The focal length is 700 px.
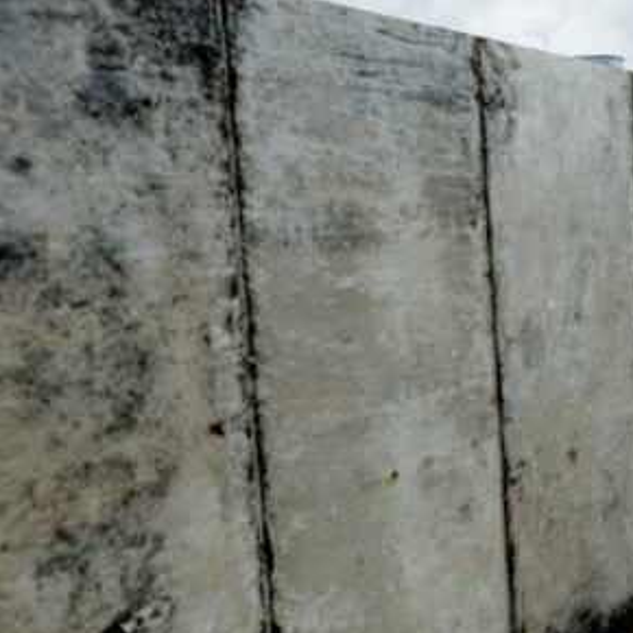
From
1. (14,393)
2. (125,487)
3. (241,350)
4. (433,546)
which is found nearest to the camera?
(14,393)

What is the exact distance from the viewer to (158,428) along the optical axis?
2.11 m

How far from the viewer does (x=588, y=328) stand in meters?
3.40

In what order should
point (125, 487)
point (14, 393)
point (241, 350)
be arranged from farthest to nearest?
1. point (241, 350)
2. point (125, 487)
3. point (14, 393)

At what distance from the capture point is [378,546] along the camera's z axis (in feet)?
8.59

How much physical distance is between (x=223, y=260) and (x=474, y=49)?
1507 millimetres

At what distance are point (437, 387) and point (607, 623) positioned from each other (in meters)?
1.78

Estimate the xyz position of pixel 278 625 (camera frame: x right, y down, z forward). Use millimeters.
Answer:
(-124, 1037, 2363)

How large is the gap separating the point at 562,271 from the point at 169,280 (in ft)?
6.49

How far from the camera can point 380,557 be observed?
2.62m

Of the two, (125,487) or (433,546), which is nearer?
(125,487)

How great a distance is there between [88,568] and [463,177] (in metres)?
1.99

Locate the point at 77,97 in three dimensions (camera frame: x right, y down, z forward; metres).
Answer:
(-0.66, -0.61, 1.97)

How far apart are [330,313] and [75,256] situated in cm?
90

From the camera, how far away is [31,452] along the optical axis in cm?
191

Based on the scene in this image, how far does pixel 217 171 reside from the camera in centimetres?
221

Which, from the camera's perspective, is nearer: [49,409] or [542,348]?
[49,409]

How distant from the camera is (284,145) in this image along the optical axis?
2.36 meters

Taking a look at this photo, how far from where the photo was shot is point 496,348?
2999 millimetres

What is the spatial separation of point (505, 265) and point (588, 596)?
1.74 m

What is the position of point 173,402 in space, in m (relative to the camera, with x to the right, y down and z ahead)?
(-0.43, 0.26, 2.14)

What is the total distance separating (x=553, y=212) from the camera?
3.22 metres
